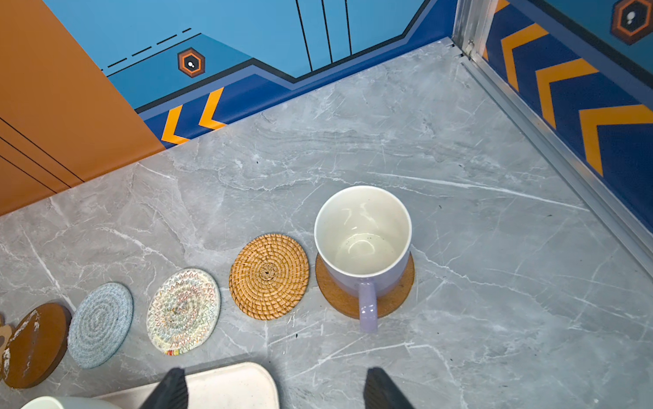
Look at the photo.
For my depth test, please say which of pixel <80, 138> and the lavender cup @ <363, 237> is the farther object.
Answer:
Pixel <80, 138>
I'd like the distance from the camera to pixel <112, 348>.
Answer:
34.4 cm
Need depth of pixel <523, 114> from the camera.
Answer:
49.1 cm
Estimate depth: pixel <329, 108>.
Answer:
50.7 cm
